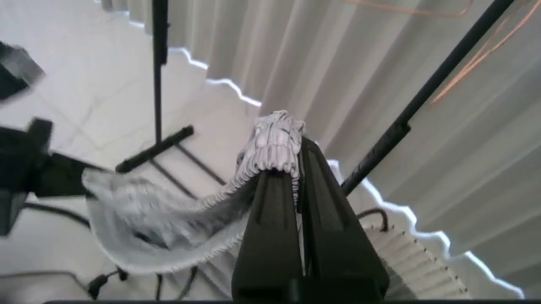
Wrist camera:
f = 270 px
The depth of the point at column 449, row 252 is 1.31 metres.
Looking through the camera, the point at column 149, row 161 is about 1.19 metres away.
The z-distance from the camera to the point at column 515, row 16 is 0.84 metres.
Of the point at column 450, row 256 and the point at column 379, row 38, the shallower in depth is the point at column 379, row 38.
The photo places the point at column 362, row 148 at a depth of 1.34 metres.
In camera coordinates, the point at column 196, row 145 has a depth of 1.33 metres.
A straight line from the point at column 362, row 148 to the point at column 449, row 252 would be 0.66 metres long.
